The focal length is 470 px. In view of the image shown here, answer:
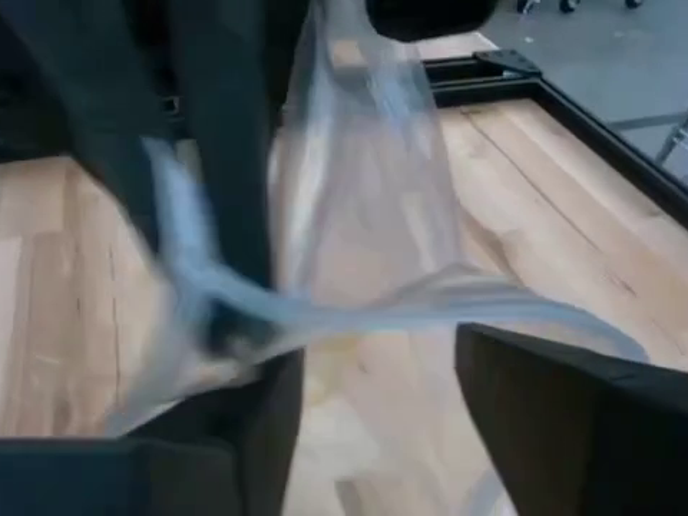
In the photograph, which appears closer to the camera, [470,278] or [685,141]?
[470,278]

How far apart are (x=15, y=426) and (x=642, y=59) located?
3.107 m

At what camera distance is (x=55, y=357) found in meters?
0.269

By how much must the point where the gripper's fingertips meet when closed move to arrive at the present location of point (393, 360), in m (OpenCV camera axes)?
(0.022, 0.045, 0.180)

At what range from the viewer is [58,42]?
6.1cm

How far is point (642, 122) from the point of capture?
2017 millimetres

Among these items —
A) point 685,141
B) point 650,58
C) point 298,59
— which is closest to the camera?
point 298,59

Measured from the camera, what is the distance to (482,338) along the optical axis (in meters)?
0.092

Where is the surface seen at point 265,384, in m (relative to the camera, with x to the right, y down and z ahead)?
(-0.013, 0.021, 0.076)

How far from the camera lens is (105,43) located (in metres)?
0.062

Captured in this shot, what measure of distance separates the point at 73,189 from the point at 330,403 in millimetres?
272

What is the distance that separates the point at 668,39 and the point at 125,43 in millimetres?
3516

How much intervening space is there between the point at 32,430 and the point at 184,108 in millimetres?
255

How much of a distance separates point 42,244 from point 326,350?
0.220m

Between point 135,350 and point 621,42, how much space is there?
3207 millimetres

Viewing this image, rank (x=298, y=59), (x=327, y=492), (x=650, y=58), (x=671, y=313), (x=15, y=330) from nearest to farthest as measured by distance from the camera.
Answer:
(x=298, y=59) → (x=327, y=492) → (x=15, y=330) → (x=671, y=313) → (x=650, y=58)

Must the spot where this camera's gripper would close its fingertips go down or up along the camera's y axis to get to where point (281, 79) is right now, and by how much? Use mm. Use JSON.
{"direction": "up", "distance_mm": 61}

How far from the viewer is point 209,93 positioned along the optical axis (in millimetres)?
61

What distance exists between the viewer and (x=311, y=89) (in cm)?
12.5

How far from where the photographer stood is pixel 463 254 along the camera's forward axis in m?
0.352

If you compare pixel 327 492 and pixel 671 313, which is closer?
pixel 327 492

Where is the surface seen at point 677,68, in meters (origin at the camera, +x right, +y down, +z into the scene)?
(1.759, -1.003, 2.461)

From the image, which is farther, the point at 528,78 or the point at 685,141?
the point at 685,141

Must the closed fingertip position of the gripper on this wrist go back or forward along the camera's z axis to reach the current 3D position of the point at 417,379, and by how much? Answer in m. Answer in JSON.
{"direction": "forward", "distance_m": 0.172}

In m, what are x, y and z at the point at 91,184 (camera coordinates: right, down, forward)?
(-0.208, -0.061, 0.377)

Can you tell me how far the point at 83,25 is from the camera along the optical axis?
0.205ft

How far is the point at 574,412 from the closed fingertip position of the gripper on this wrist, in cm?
5.1
